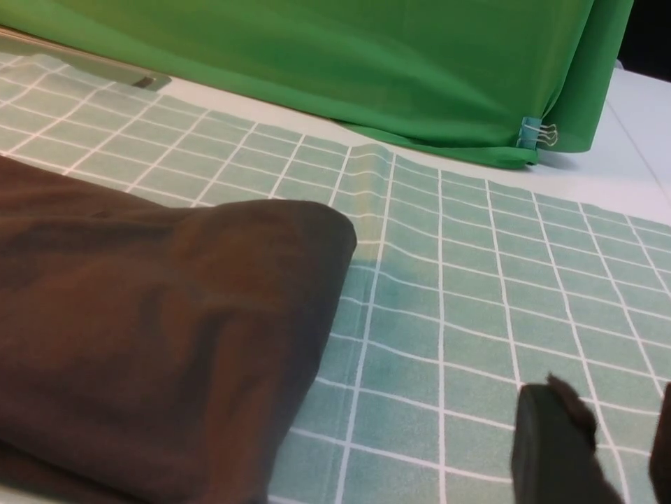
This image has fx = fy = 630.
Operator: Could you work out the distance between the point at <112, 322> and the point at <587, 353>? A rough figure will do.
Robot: 30 centimetres
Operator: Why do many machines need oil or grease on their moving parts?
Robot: Lubrication reduces friction and wear between parts that rub together.
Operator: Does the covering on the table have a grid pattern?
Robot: Yes, it does.
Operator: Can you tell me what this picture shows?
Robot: A dark brown cloth lies on a table covered with a pale green, white-lined grid, with a green fabric sheet behind it and dark gripper fingers at the lower right.
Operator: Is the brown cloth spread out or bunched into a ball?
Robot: Spread out, with some soft wrinkles
